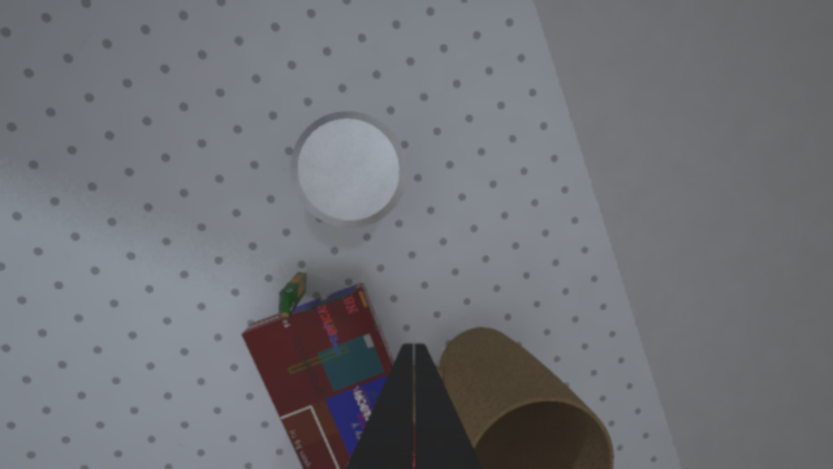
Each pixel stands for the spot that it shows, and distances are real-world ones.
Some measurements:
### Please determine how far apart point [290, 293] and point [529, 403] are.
approximately 16.2 centimetres

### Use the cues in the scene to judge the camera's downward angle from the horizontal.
approximately 80°

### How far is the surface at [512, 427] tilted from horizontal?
approximately 85°

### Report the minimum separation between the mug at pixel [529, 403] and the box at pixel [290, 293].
approximately 9.2 centimetres

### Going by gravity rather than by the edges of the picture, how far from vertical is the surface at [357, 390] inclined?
approximately 90°

